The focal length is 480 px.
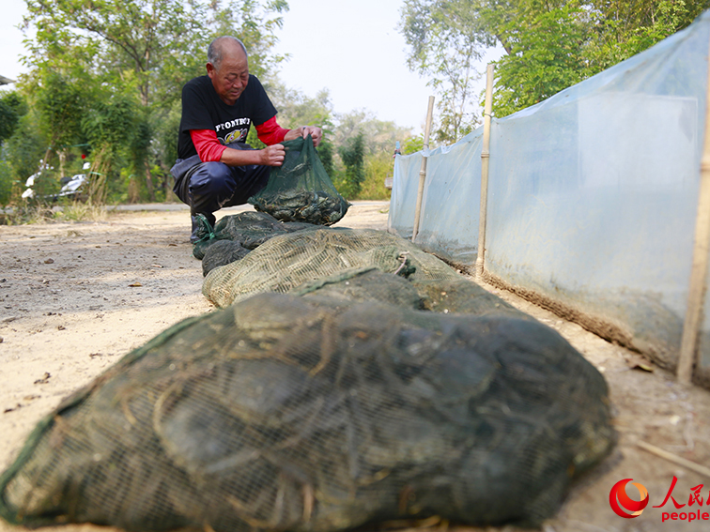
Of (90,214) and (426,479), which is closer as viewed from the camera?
(426,479)

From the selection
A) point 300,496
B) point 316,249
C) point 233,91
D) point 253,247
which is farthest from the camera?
point 233,91

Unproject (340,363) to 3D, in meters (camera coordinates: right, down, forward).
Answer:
(-0.03, 0.22, 1.06)

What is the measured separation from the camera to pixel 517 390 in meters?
1.09

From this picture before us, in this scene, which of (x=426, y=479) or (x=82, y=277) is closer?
(x=426, y=479)

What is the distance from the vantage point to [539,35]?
7743 mm

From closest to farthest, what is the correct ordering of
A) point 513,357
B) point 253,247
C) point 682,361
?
point 513,357
point 682,361
point 253,247

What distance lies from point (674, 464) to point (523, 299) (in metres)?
1.51

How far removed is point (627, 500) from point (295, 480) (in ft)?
2.41

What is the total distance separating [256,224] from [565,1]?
1199 cm

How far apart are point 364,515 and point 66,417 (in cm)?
70

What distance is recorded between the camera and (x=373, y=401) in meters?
1.00

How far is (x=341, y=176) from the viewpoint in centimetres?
1787

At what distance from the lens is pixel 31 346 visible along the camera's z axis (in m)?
1.97

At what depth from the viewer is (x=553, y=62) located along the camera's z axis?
307 inches

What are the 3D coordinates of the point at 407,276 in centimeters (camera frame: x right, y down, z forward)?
(22, 4, 208)

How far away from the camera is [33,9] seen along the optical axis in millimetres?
16387

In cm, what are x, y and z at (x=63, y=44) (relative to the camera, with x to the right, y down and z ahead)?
(-1034, -785, 1655)

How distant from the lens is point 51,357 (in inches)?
73.3

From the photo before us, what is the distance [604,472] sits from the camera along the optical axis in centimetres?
114

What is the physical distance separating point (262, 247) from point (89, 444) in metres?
1.48

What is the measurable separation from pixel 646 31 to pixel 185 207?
11.1m

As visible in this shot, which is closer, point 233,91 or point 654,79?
point 654,79
